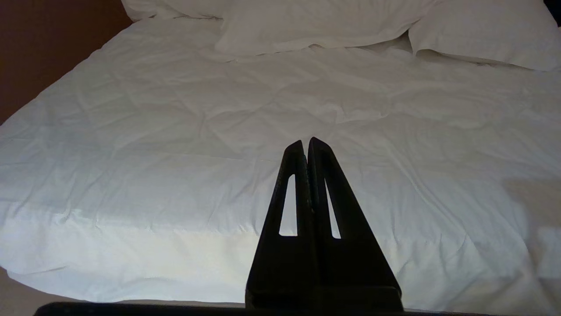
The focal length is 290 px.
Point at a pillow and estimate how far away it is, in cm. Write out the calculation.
Pixel: (269, 25)
Edges: (222, 27), (408, 27)
Apparent span = 408 - 222 = 186 px
Actual span ≈ 59.4 cm
Distance = focal length × actual span / apparent span = 290 × 59.4 / 186 = 92.6 cm
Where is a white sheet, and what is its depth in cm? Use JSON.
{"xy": [143, 146], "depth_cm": 60.7}
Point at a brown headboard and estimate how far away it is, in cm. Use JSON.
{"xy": [53, 31], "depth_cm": 157.0}
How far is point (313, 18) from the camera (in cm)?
89.9
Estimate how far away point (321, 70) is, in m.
0.83
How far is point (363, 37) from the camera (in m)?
0.91
